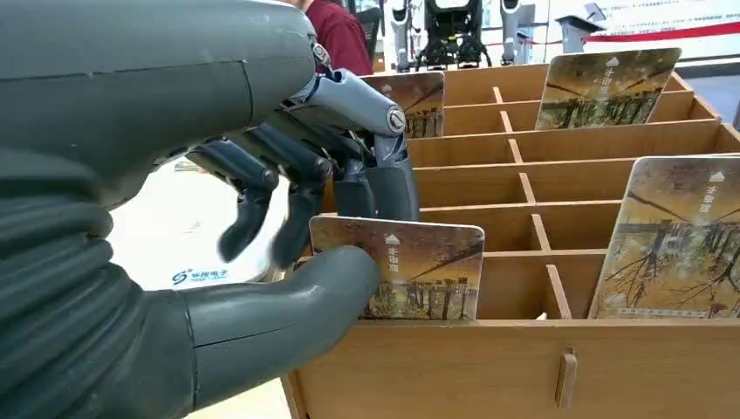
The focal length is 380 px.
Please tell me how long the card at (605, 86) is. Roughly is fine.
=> approx. 4 centimeters
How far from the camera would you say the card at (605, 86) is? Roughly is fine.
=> approx. 13 centimeters
